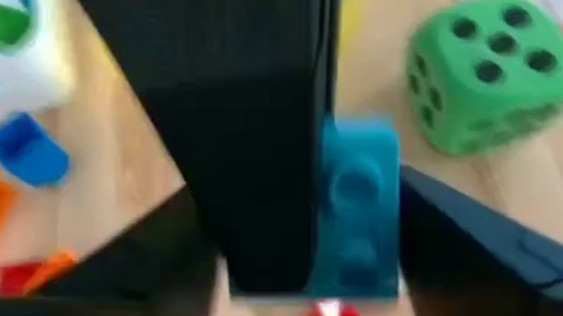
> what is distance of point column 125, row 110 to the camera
About 15.2in.
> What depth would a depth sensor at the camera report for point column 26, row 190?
About 14.4in.
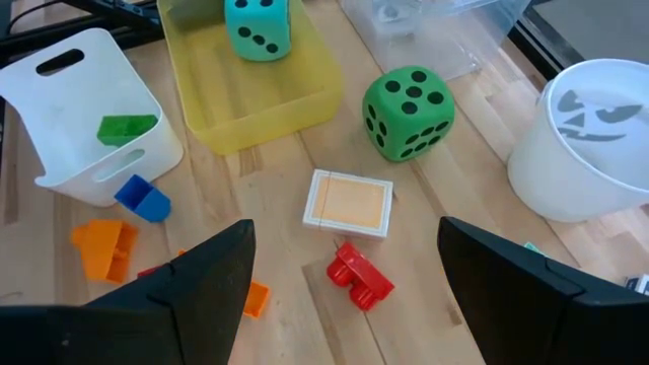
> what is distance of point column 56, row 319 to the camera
About 1.4in.
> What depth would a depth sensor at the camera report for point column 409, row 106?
About 13.6in.
